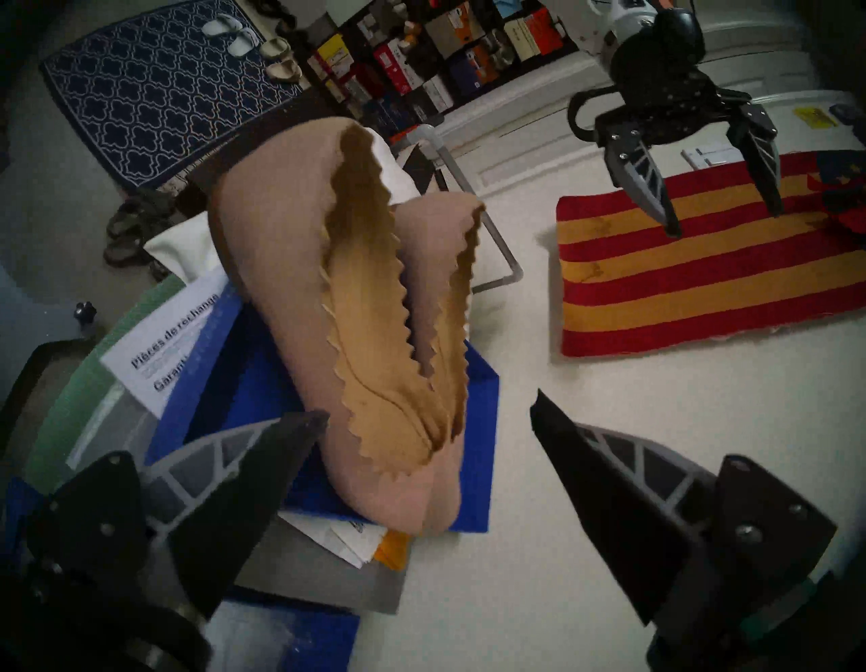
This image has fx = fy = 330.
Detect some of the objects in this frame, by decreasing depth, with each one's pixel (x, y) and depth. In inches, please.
- red box: [383, 54], 62.6 in
- beige sandal: [287, 70], 61.7 in
- beige sandal: [276, 48], 59.1 in
- white sandal: [246, 40], 53.5 in
- red box: [540, 24], 51.3 in
- dark brown sandal: [126, 222], 33.6 in
- dark brown sandal: [124, 251], 33.4 in
- grey metal frame: [427, 133], 14.9 in
- white paper: [364, 540], 8.8 in
- white paper: [319, 529], 7.8 in
- blue box: [234, 375], 6.2 in
- white paper: [149, 360], 5.2 in

